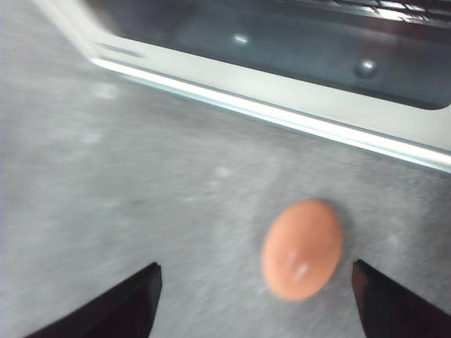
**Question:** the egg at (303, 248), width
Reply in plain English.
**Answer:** Probably around 43 millimeters.

